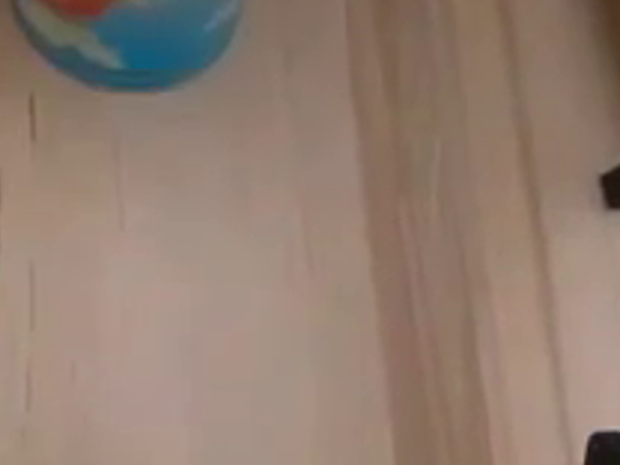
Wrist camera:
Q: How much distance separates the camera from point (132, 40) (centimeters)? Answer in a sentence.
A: In this image, the depth of point (132, 40) is roughly 24.1 centimetres.
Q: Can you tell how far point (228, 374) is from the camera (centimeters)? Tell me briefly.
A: Along the camera's viewing axis, point (228, 374) is 25.8 centimetres out.
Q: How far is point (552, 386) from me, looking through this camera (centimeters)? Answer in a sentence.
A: Relative to the camera, point (552, 386) sits at a depth of 28.0 centimetres.
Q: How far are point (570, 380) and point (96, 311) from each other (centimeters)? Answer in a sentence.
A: A string stretched from point (570, 380) to point (96, 311) would measure 13.5 centimetres.
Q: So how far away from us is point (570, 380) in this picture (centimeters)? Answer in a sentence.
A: In this image, the depth of point (570, 380) is roughly 28.2 centimetres.
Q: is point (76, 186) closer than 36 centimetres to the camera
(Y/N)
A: Y.
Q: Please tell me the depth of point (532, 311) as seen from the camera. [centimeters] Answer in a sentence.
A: From the look of it, point (532, 311) is 28.4 centimetres from the camera.
